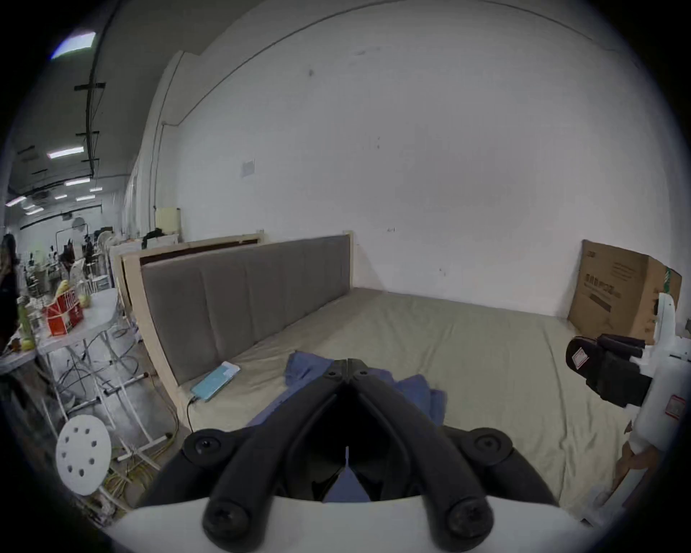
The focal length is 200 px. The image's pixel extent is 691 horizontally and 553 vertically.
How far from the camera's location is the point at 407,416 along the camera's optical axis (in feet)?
0.199

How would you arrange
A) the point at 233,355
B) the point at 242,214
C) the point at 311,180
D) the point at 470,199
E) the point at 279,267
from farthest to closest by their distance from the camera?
the point at 242,214 → the point at 311,180 → the point at 470,199 → the point at 279,267 → the point at 233,355

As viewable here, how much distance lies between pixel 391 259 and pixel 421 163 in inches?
24.40

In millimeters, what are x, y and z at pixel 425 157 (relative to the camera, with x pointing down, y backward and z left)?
(-700, -1005, -465)

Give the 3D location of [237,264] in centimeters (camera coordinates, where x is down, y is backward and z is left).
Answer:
(-4.1, -59.0, 34.2)

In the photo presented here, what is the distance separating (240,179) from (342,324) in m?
1.795

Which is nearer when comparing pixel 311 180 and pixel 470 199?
pixel 470 199

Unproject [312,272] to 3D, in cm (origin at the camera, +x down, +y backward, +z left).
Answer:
(-2.2, -95.4, 15.6)

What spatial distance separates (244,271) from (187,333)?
26.9 centimetres

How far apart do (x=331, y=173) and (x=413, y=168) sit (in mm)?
555

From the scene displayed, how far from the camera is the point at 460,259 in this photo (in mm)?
1059

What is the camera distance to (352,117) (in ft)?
3.685

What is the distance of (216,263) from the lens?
1.711 feet

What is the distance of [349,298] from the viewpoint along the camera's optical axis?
1.164 m

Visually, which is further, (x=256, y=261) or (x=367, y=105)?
(x=367, y=105)

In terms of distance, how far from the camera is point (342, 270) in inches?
47.55

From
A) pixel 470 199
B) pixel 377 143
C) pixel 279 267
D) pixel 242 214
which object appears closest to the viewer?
pixel 279 267

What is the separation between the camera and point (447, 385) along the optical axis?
19.00 inches

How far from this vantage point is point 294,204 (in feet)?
4.890

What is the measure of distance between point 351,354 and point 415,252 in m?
0.773

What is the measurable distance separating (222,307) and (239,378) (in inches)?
8.72

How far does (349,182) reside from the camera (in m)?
1.253
